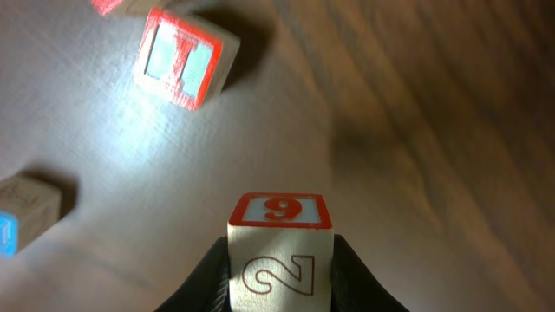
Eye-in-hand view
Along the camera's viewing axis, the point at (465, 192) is 6 in out.
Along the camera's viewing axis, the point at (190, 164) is 6 in out.
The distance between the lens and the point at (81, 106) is 6 in.
